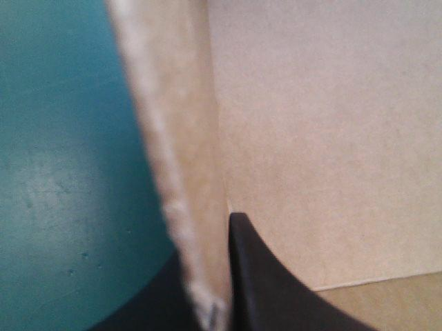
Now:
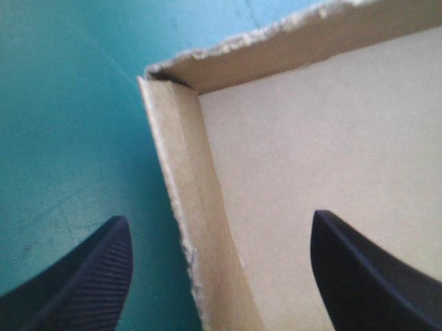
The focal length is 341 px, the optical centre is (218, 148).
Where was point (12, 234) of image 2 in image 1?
out of view
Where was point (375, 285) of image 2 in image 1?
on the gripper
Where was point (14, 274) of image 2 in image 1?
out of view
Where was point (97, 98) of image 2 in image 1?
out of view
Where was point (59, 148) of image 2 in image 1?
[16, 51]
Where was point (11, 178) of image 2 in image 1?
out of view
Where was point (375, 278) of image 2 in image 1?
on the gripper
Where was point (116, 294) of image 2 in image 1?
on the gripper
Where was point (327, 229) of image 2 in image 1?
on the gripper
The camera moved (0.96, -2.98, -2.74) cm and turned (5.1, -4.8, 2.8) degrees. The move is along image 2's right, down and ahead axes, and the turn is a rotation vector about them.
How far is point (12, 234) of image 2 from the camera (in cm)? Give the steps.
Same point in image 1: out of view, so can't triangulate
Depth ≈ 22.9 cm
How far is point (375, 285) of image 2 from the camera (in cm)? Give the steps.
Same point in image 1: it moves with the camera, so can't triangulate
Depth ≈ 7.6 cm
